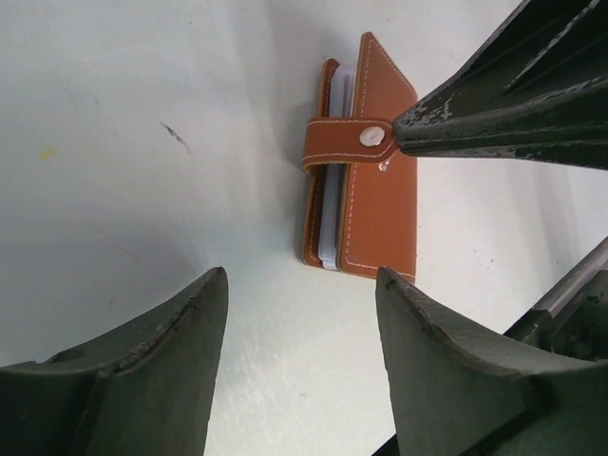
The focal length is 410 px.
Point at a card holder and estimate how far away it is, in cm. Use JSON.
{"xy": [351, 142], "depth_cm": 15.8}
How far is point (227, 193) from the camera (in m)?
0.166
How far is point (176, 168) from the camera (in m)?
0.153
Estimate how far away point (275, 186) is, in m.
0.182
